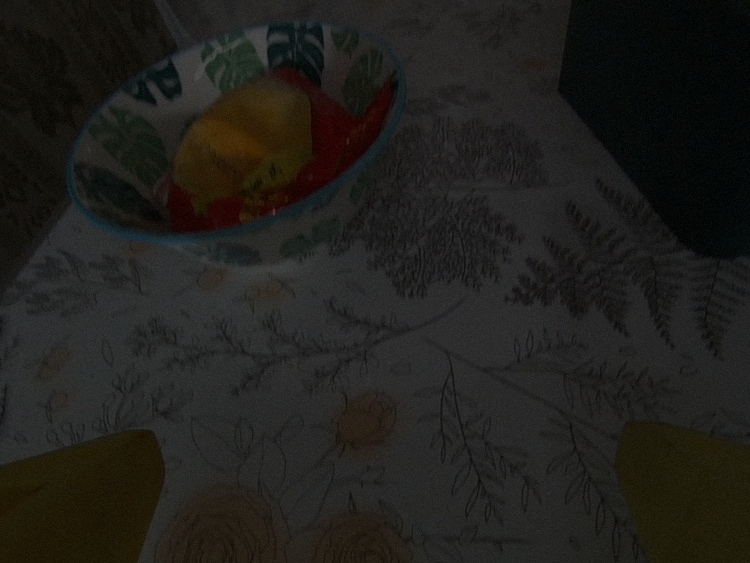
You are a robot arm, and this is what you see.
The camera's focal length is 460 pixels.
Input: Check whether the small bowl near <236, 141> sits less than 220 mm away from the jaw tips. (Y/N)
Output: Y
